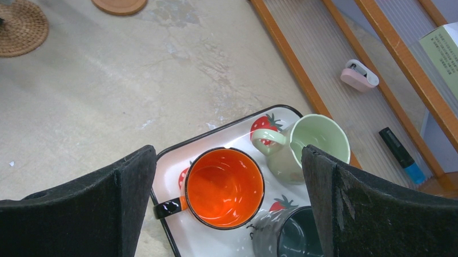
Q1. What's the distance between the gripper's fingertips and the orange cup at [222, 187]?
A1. approximately 8.0 in

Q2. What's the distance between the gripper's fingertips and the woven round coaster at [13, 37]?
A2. approximately 14.8 in

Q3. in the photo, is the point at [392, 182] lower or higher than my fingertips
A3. lower

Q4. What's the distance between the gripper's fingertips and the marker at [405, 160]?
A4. approximately 16.1 in

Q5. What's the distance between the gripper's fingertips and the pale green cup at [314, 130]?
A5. approximately 8.9 in

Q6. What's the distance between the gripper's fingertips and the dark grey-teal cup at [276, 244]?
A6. approximately 6.6 in

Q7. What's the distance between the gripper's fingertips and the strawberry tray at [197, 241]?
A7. approximately 8.7 in

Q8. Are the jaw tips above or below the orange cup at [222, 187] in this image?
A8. above

